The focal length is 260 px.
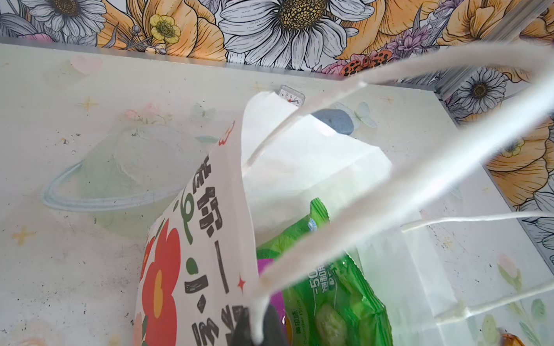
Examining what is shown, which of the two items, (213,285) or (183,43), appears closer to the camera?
(213,285)

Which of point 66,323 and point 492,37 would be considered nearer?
point 66,323

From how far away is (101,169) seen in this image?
38.3 cm

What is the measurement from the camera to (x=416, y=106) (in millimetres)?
768

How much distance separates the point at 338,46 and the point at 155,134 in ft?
1.59

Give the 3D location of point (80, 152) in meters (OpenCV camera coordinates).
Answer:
(-0.302, -0.029, 0.384)

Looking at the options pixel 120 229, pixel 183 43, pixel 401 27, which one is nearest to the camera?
pixel 120 229

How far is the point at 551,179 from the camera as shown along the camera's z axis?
2.236 ft

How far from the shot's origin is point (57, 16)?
45.7 cm

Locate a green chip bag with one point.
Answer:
(336, 324)

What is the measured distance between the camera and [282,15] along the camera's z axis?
566 millimetres

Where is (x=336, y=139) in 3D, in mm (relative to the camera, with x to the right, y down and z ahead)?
(47, -26, 220)

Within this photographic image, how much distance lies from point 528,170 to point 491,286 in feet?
1.20

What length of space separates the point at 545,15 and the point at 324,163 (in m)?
0.83

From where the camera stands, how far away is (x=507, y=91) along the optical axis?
2.474 feet

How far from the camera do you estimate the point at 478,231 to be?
59.5 centimetres

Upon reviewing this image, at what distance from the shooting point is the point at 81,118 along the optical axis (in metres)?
0.41

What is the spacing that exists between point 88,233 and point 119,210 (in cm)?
4.5
